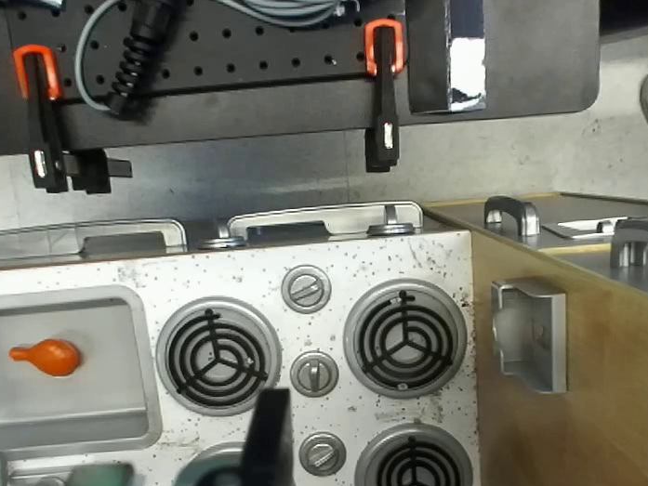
Work out how far the burner at (218, 341) is from the camera's viewpoint. In mm, please.
=> 721
the burner at (218, 341) how wide
In mm, please.
=> 128
